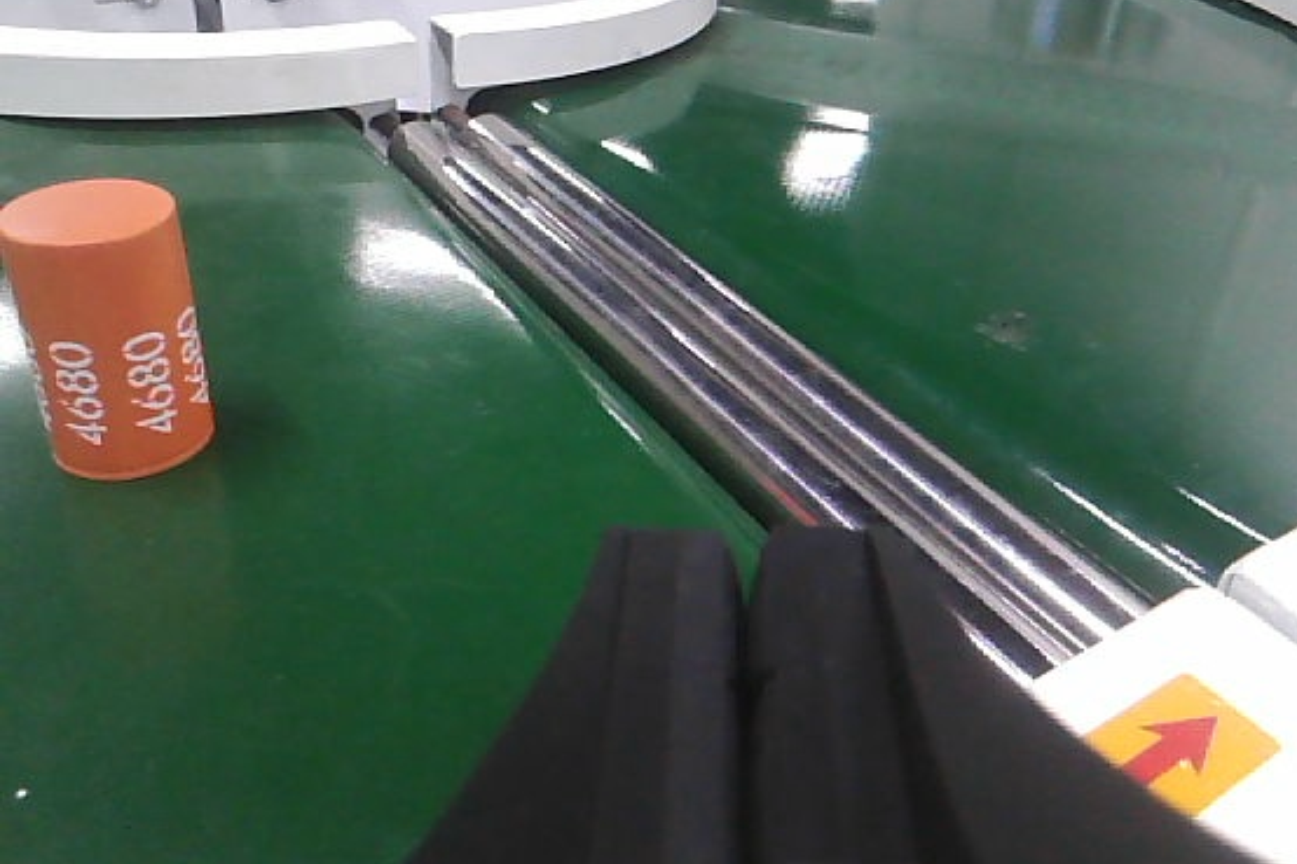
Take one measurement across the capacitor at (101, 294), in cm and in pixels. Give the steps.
Real size ≈ 8.8 cm
Endpoints: (78, 181), (140, 477)
Size in pixels = √((140 - 78)² + (477 - 181)²) = 302 px
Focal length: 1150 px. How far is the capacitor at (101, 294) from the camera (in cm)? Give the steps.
Distance from the camera = focal length × real size / size in pixels = 1150 × 8.8 / 302 = 33.5 cm
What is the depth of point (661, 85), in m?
0.709
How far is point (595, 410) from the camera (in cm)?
39.6
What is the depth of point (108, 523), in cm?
32.7
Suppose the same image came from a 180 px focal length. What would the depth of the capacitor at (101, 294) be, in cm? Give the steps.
Distance from the camera = focal length × real size / size in pixels = 180 × 8.8 / 302 = 5.2 cm
